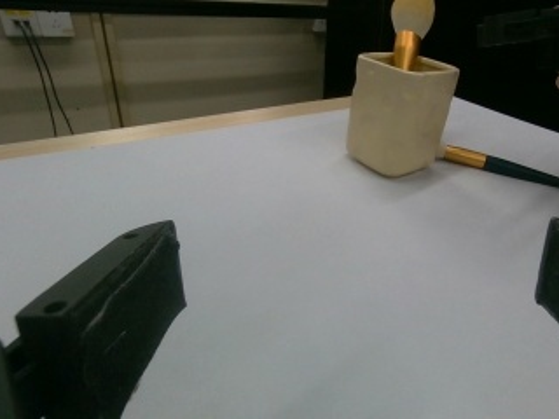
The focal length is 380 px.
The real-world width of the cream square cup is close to 9.6cm.
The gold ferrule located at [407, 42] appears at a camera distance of 37.0cm.
